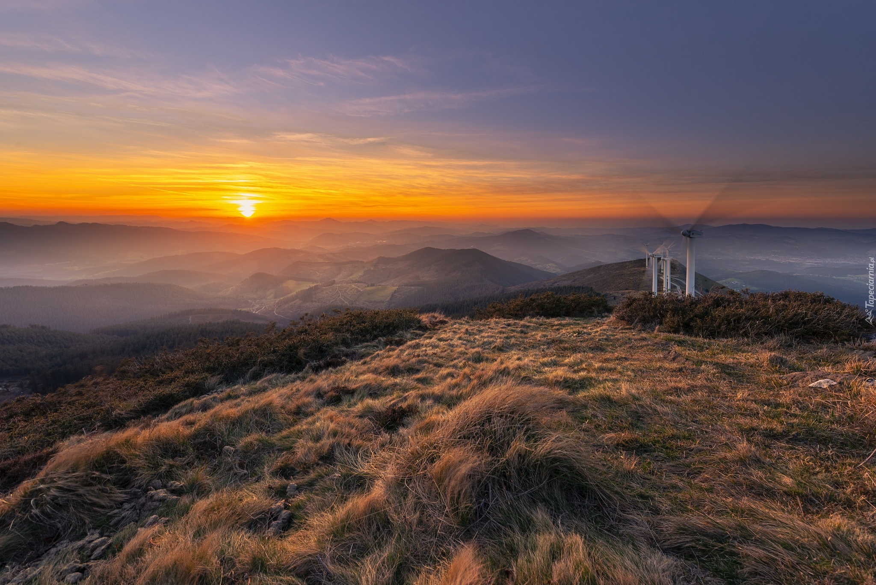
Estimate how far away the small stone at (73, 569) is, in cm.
334.8
